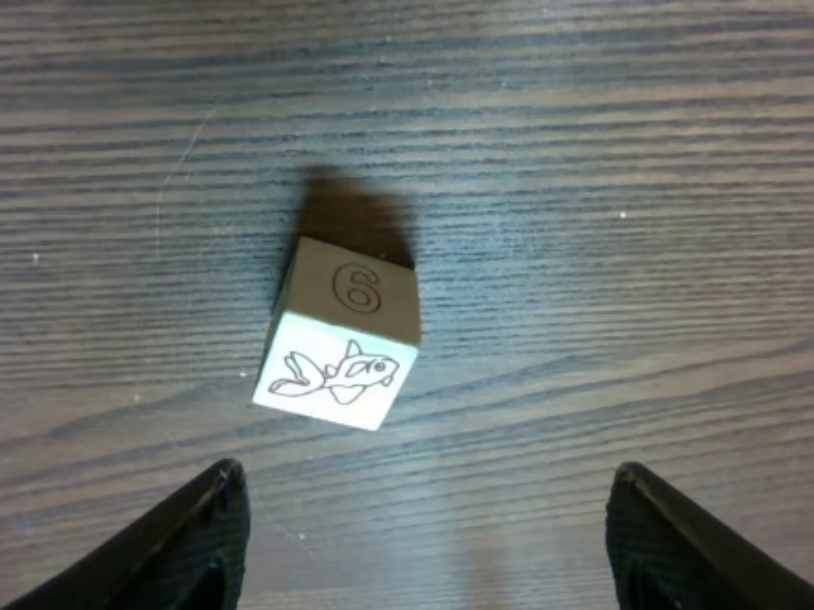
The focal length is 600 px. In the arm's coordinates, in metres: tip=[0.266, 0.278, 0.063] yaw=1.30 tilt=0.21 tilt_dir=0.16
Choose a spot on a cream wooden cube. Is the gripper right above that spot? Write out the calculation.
Cream wooden cube: at (343, 344)
Going straight down, the gripper lands at: (406, 295)
Offset right in the picture ≈ -0.014 m
Offset up in the picture ≈ -0.004 m
Picture right, in the arm's axes = (cos(yaw), sin(yaw)) = (cos(1.30), sin(1.30)) = (0.267, 0.964)
Picture up, in the arm's axes = (-sin(yaw), cos(yaw)) = (-0.964, 0.267)
Move = offset right × picture right + offset up × picture up = -0.014 × (0.267, 0.964) + (-0.004) × (-0.964, 0.267) = (0.000, -0.015) m
Target = tip + move = (0.266, 0.278) + (0.000, -0.015) = (0.266, 0.263) m
Length of the move = √(0.000² + (-0.015)²) = 0.015 m
Lined up (within 0.02 m)? 0.015 < 0.02, so yes
